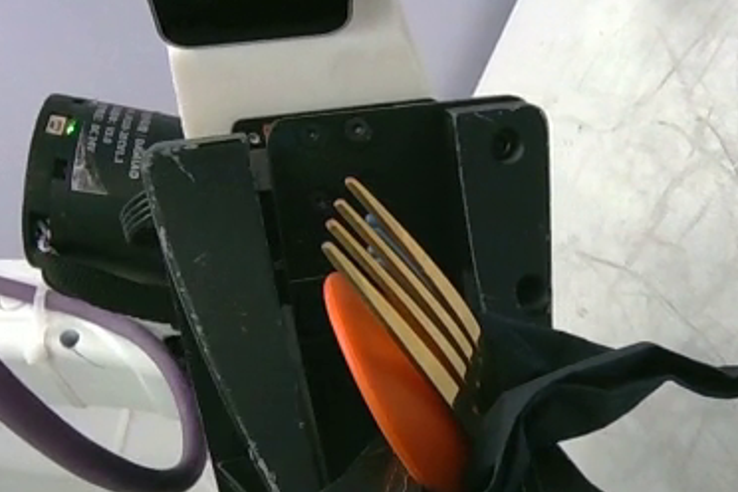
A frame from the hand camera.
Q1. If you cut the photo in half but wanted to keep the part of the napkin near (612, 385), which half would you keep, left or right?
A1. right

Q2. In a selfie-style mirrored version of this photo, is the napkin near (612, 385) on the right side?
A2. no

